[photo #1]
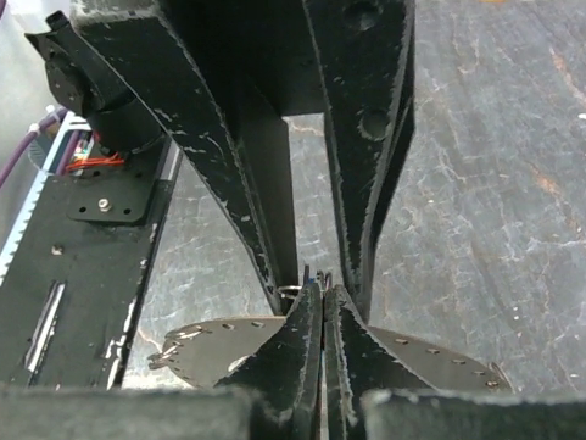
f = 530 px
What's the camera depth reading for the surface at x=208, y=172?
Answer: 151 millimeters
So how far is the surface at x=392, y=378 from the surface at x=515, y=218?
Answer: 393 millimeters
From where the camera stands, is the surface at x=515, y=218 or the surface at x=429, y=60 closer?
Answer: the surface at x=515, y=218
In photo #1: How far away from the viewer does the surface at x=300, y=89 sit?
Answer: 174 millimeters
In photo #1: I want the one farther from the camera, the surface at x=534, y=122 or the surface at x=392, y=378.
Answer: the surface at x=534, y=122
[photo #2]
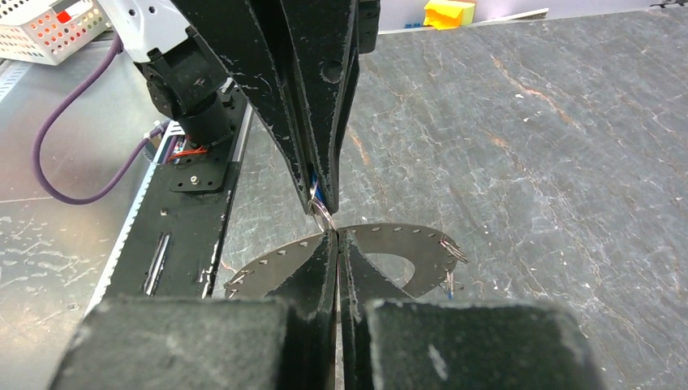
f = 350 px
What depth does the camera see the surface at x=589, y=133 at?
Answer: 433 millimeters
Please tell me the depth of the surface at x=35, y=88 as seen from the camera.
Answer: 624 millimeters
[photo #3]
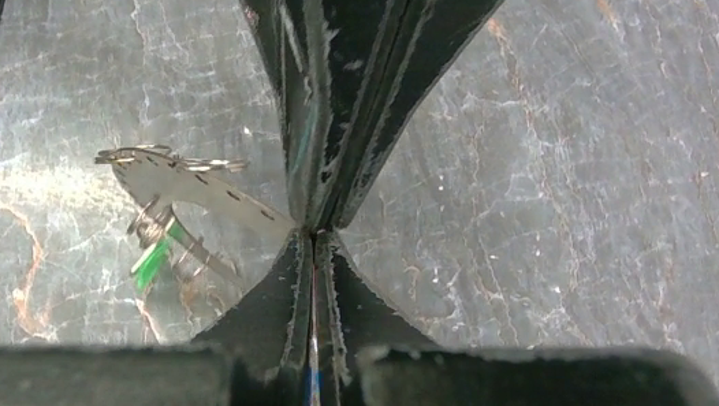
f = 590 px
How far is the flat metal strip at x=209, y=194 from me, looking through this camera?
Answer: 350 millimeters
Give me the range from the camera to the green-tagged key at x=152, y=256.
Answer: 335 millimeters
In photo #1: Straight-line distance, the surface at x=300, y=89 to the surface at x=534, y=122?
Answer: 392 millimeters
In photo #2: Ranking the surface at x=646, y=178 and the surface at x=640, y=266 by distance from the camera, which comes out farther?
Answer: the surface at x=646, y=178
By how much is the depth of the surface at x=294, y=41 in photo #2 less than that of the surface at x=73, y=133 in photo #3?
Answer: 236 millimeters
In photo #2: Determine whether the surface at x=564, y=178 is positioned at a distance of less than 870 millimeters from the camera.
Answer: yes
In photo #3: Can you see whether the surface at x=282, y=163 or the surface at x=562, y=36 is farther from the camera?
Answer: the surface at x=562, y=36
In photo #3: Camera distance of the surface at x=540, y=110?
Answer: 429 millimeters
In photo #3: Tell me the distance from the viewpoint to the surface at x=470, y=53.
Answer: 425 millimeters
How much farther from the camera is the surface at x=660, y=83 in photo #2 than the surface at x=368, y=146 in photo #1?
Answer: 332 millimeters
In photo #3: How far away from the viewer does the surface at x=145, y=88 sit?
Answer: 362 millimeters
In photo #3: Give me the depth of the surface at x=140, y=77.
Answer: 362 millimeters
